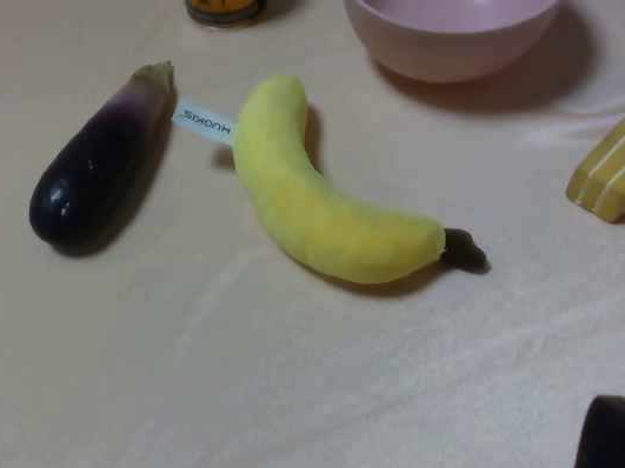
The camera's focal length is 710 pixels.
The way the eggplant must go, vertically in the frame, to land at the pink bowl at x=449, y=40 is up.
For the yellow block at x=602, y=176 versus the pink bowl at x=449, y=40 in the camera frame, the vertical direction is down.
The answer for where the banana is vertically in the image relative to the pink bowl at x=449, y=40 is down.
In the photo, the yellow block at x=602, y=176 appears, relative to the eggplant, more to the right.
